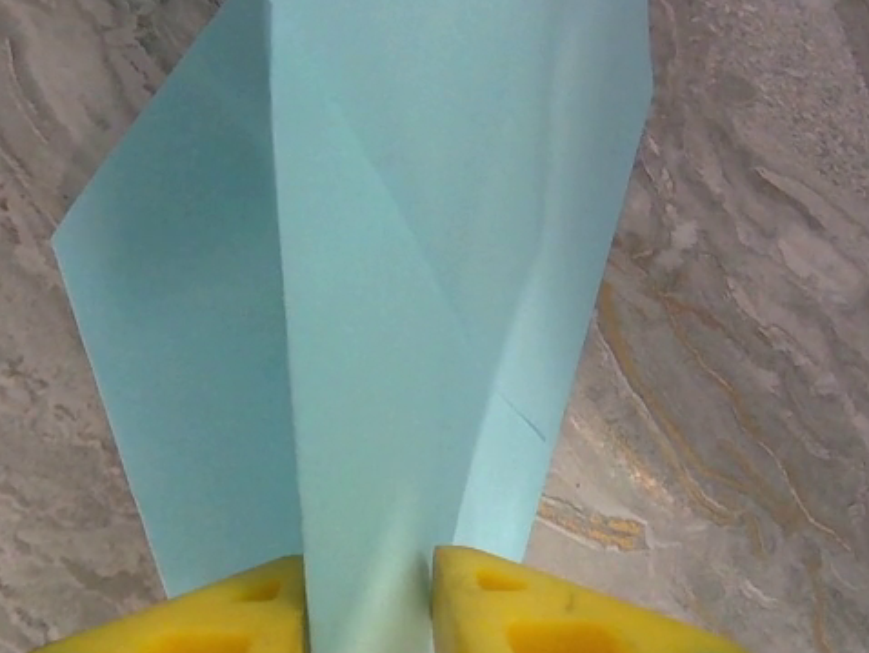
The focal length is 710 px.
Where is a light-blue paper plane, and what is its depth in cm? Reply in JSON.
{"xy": [440, 197], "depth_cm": 12.4}
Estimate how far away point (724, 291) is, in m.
0.158
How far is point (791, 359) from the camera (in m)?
0.156
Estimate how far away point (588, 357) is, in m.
0.143
